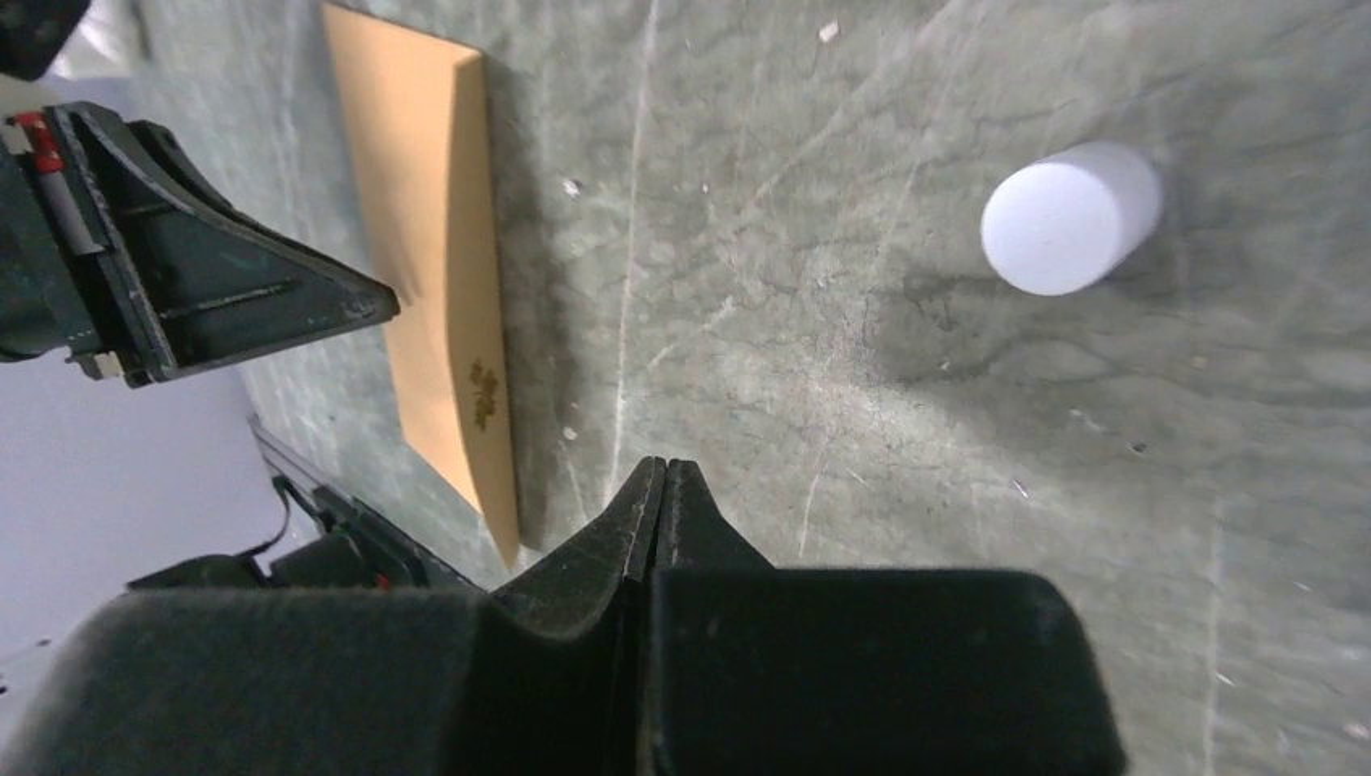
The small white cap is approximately 1.9 cm in width.
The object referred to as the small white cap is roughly 2.7 cm long.
